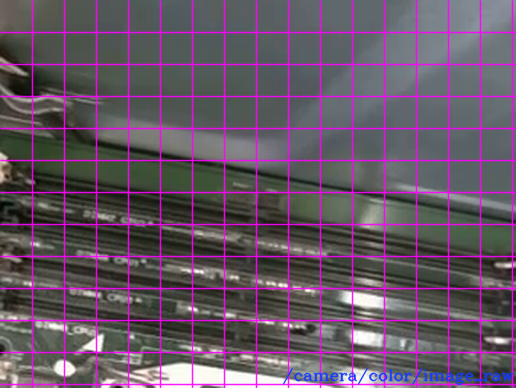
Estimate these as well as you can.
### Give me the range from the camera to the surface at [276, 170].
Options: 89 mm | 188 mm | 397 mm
188 mm

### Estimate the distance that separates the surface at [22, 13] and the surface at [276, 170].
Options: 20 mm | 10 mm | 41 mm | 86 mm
86 mm

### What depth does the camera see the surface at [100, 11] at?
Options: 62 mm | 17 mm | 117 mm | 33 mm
117 mm

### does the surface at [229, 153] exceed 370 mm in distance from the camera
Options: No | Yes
No

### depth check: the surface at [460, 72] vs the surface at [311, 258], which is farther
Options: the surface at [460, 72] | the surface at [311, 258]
the surface at [311, 258]

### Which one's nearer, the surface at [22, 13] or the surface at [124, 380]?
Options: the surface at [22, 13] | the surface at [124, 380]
the surface at [22, 13]

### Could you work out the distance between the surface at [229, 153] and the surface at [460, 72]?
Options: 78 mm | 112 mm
78 mm

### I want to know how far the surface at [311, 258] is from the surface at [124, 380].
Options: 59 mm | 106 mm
59 mm

